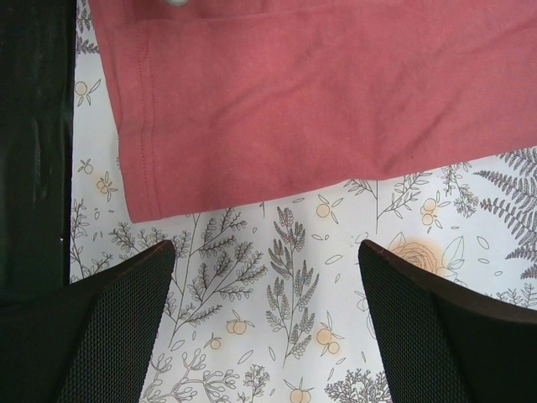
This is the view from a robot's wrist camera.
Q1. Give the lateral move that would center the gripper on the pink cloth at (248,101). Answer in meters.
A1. Left by 0.012 metres

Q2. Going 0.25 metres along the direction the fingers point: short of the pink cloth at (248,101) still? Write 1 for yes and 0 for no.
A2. 0

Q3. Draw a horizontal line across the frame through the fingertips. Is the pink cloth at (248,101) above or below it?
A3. Above

